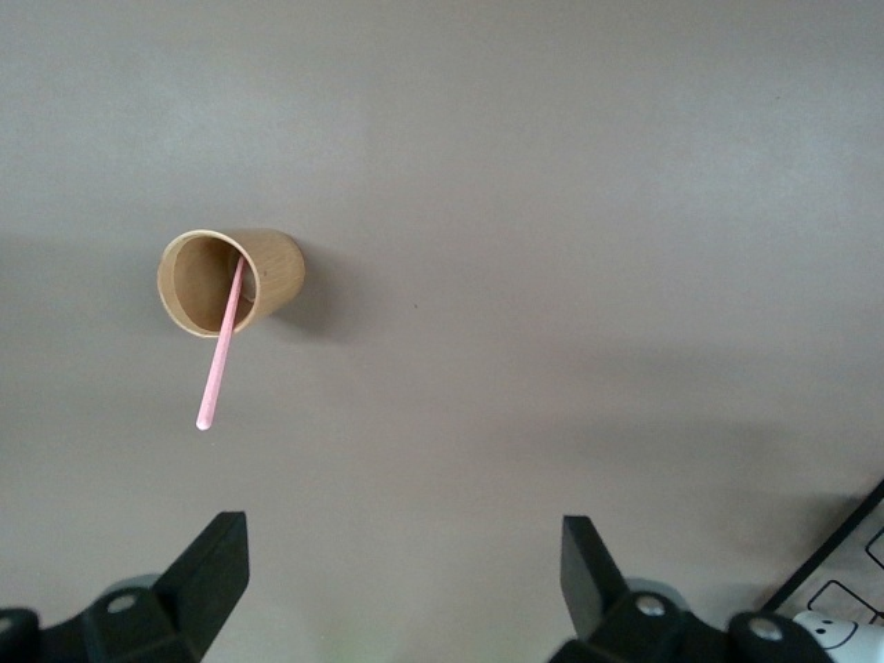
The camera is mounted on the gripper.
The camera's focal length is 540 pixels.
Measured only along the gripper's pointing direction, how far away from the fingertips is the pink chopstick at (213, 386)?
20.5 centimetres
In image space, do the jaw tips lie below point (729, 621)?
no
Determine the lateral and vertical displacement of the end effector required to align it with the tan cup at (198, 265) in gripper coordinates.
left: 19.5 centimetres, up: 8.3 centimetres
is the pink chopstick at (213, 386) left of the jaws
yes
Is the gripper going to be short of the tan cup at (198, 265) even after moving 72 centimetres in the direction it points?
no
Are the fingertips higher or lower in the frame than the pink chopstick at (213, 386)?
lower
